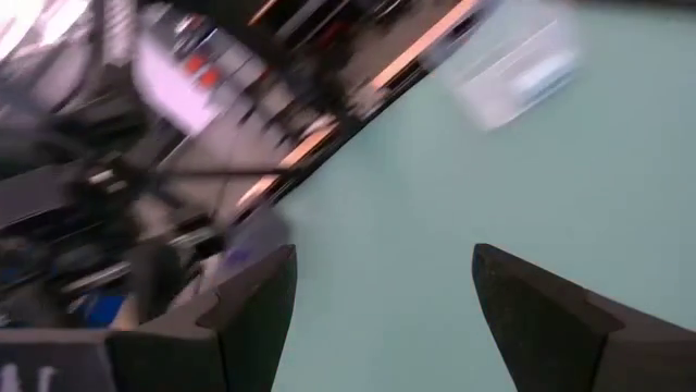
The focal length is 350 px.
Operator: What's nearer the camera in this picture, pixel (600, 17) or pixel (629, 193)?
Robot: pixel (629, 193)
Operator: Please report the distance between the lens and pixel (393, 47). Round it. Say it as you would aloud.
Robot: one hundred thirty inches
Operator: Estimate the distance from the camera to pixel (202, 213). Round it. Say it as you would aloud.
Robot: eleven inches
Operator: Tell me whether pixel (537, 247) is closer to the camera than pixel (209, 314). (Y/N)
Robot: N
